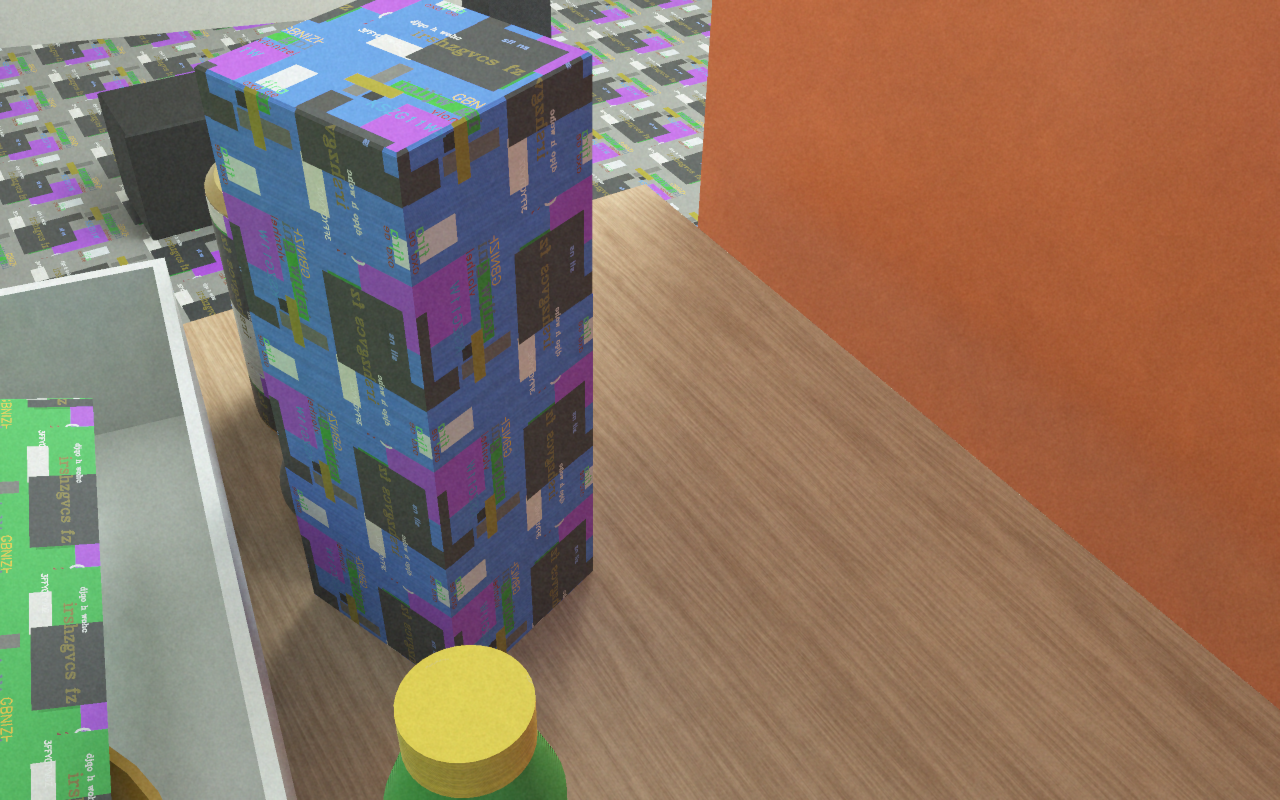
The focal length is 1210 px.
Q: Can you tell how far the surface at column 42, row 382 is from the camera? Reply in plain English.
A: Seen from the camera, the surface at column 42, row 382 lies at a depth of 461 millimetres.
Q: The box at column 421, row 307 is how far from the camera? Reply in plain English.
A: The range from the camera to the box at column 421, row 307 is 297 millimetres.
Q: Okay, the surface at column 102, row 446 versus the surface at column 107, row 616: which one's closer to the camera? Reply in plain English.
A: Of the surface at column 107, row 616 and the surface at column 102, row 446, the one nearer the lens is the surface at column 107, row 616.
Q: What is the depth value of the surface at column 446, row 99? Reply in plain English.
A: Measured from the camera, the surface at column 446, row 99 is 288 millimetres away.
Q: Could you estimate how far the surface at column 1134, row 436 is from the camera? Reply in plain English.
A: The camera is separated from the surface at column 1134, row 436 by 476 millimetres.
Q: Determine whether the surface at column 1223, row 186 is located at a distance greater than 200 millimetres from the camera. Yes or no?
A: yes
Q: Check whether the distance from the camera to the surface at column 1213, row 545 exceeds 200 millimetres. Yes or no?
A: yes
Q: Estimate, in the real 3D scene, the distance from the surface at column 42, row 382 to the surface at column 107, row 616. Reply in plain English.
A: Straight-line distance, the surface at column 42, row 382 to the surface at column 107, row 616: 103 millimetres.
